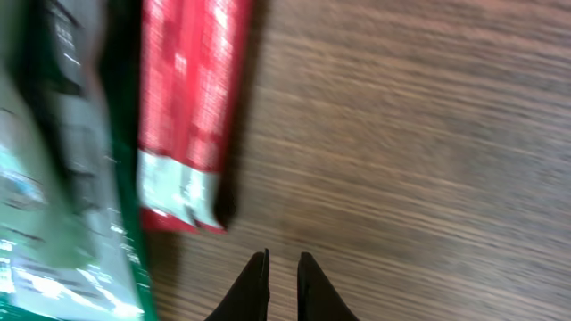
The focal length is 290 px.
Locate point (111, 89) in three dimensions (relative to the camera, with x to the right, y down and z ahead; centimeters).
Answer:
(-5.0, -2.1, 8.4)

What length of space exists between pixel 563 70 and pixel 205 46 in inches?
3.69

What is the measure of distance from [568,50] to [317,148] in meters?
0.069

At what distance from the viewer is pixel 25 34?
0.252 feet

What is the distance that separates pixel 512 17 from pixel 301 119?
6.0 centimetres

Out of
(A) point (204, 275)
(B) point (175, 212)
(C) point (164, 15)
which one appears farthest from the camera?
(A) point (204, 275)

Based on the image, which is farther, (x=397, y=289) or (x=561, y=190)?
(x=397, y=289)

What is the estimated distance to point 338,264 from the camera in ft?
0.352

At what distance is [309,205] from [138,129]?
0.061 metres

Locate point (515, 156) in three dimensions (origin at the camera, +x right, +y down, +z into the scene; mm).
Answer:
(68, -1, 83)

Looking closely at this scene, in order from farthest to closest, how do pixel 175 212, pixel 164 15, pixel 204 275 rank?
pixel 204 275
pixel 175 212
pixel 164 15

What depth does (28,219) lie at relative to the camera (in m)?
0.083

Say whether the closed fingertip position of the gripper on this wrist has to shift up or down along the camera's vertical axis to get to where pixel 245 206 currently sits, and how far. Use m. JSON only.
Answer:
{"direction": "up", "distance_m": 0.018}

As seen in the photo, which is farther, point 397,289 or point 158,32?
point 397,289

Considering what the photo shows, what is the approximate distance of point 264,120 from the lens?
3.65 inches

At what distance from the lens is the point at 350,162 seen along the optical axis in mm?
93

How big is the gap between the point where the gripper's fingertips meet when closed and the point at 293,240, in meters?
0.014

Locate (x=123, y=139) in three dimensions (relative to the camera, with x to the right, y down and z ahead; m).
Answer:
(-0.050, -0.006, 0.091)

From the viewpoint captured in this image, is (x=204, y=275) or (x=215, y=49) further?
(x=204, y=275)

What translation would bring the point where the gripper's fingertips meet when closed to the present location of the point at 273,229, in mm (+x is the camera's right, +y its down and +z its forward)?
(-3, -9, 12)

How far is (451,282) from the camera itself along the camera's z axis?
102mm

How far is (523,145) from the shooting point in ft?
0.270

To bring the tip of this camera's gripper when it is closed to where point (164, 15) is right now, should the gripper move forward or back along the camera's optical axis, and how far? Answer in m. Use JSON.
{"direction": "back", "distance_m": 0.018}

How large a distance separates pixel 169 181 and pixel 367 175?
64mm

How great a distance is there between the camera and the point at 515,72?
0.076m

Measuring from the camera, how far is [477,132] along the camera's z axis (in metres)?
0.083

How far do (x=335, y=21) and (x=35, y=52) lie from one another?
8.2cm
